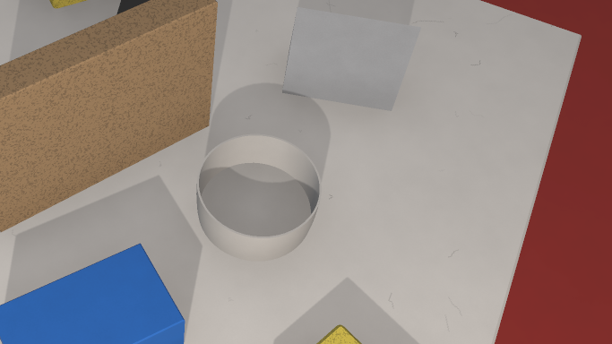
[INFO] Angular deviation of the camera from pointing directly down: 36 degrees
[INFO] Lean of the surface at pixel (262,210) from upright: 90 degrees
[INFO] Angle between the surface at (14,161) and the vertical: 0 degrees
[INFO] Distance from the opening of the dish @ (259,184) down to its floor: 29 millimeters
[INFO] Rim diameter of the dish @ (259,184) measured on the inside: 77 millimeters
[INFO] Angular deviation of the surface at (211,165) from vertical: 2 degrees
